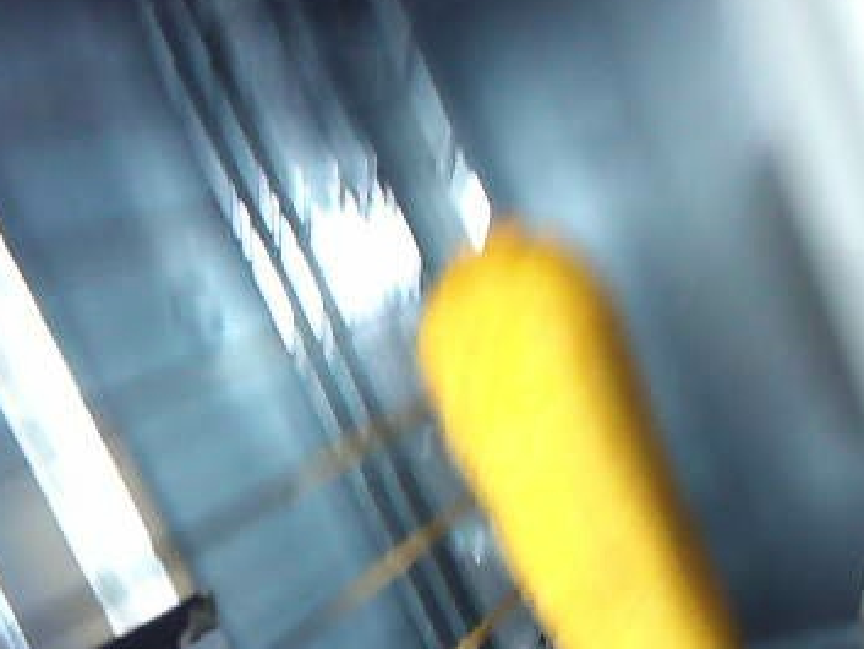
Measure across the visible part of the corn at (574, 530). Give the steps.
Physical span ~ 3.7 cm
Opposite edges: (504, 558), (673, 493)
Apparent span = sqrt((673 - 504)**2 + (558 - 493)**2) = 181 px
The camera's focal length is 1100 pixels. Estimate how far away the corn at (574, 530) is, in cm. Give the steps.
Depth = focal length * physical span / apparent span = 1100 * 3.7 / 181 = 22.5 cm
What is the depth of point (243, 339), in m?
0.276
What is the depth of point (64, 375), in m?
0.232
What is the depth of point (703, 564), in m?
0.229
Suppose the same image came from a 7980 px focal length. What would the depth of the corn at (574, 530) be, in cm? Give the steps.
Depth = focal length * physical span / apparent span = 7980 * 3.7 / 181 = 163.1 cm
